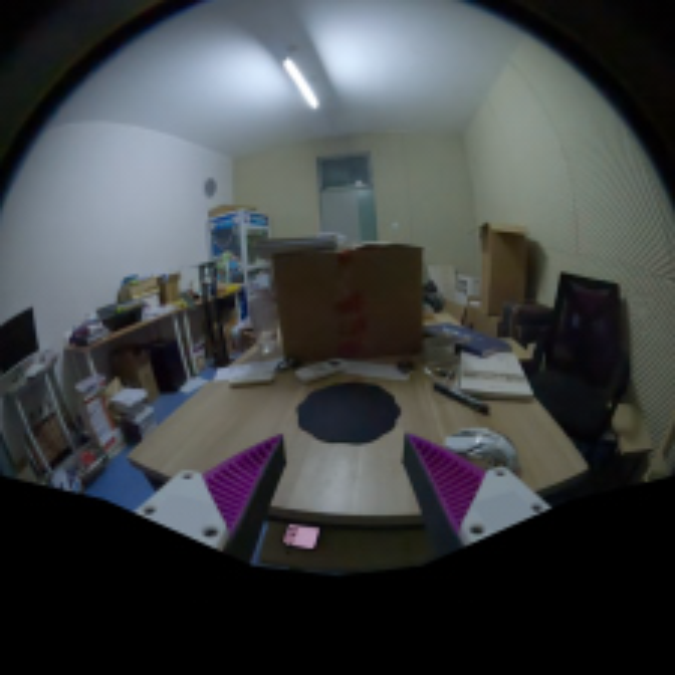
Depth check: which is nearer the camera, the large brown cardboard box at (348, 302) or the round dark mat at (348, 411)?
round dark mat
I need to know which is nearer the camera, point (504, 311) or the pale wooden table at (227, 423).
pale wooden table at (227, 423)
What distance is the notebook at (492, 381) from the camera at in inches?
19.9
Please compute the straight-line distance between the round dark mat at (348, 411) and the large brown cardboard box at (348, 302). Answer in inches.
12.9
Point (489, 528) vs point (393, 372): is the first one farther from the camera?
No
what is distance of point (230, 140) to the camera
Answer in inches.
116.0
